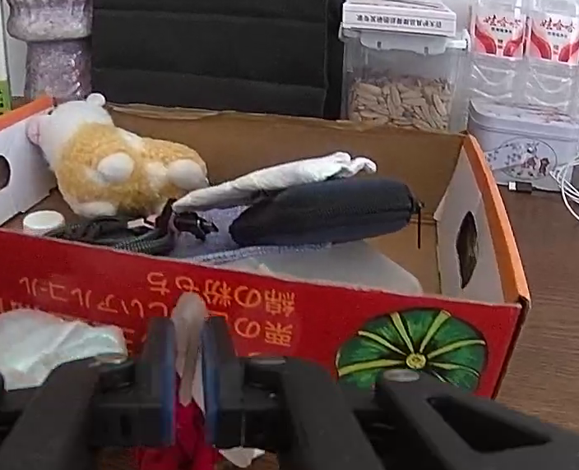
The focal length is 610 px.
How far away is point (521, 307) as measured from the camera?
0.219 meters

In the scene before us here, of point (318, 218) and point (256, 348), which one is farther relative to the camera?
point (318, 218)

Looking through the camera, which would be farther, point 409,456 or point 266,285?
point 266,285

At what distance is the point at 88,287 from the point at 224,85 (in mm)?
382

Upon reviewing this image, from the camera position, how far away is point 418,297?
0.218 m

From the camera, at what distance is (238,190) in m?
0.314

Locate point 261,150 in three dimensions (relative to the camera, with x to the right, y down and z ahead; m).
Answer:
(-0.020, -0.061, 0.443)

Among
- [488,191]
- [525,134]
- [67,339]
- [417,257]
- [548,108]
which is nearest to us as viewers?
[67,339]

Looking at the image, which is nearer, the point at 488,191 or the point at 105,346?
the point at 105,346

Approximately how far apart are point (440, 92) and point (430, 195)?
0.149 m

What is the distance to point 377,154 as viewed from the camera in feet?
1.406

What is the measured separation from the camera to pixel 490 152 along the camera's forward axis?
20.66 inches

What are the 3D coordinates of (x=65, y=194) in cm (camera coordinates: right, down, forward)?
(-14.4, -2.5, 37.7)

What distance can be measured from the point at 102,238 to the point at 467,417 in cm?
30.7

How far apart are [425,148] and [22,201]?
11.47 inches

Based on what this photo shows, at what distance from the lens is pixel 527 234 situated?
0.444 m

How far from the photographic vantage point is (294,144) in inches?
17.19

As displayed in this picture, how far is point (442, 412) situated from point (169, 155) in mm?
336

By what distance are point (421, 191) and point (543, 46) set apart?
25.2 centimetres

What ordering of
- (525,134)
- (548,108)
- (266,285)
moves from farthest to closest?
(548,108) → (525,134) → (266,285)

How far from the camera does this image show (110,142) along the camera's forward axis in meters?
0.371

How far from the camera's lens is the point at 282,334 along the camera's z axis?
23.6cm

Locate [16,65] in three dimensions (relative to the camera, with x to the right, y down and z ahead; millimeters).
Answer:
(-340, -213, 692)
